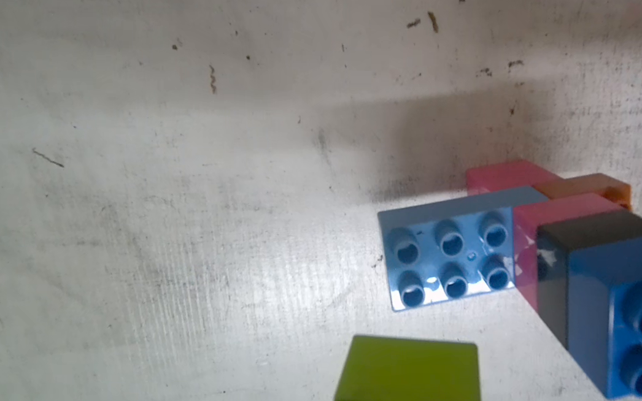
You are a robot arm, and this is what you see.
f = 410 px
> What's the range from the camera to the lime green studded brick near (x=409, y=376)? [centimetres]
9.0 centimetres
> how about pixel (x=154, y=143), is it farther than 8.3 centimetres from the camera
yes
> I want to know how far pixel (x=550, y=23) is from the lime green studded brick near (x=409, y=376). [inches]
6.4 inches
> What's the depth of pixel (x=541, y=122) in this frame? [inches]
7.2 inches
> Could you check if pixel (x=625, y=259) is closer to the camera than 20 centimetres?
yes
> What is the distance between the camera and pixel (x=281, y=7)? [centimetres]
17.7 centimetres
